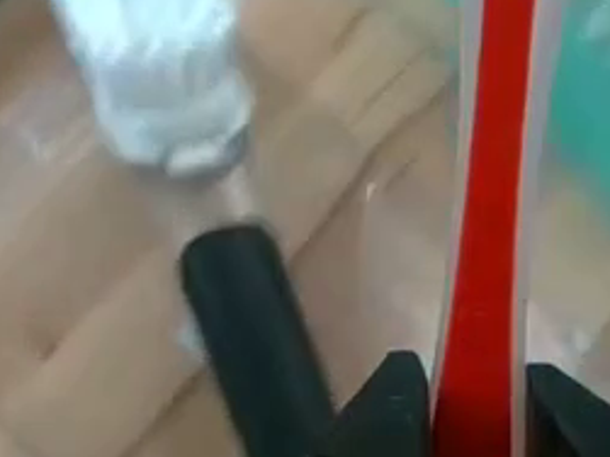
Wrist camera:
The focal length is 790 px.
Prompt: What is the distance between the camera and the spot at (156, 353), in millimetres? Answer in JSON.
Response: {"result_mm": 263}

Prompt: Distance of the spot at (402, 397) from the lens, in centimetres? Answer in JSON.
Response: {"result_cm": 9.0}

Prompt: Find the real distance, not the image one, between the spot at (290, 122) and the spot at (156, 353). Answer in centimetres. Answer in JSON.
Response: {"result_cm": 8.9}

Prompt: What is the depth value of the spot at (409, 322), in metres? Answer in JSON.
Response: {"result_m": 0.265}

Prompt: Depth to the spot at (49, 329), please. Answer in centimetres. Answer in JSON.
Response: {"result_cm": 26.4}

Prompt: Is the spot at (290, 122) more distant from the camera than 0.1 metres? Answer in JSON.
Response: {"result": true}

